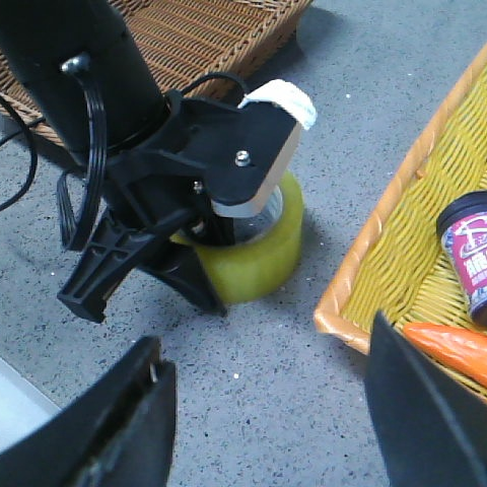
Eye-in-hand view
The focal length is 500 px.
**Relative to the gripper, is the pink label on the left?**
No.

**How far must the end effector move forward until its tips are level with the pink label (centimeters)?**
About 19.4 cm.

